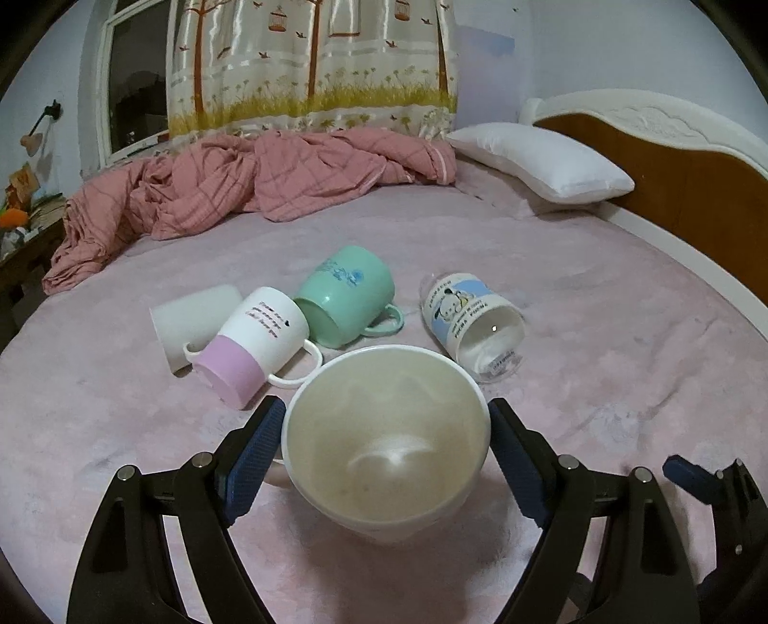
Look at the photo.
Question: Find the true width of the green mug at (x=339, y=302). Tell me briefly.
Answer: Around 0.106m across.

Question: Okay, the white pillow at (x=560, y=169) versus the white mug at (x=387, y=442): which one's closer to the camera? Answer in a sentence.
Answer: Pretty sure it's the white mug.

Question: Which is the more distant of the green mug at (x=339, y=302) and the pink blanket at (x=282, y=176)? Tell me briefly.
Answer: The pink blanket, by depth.

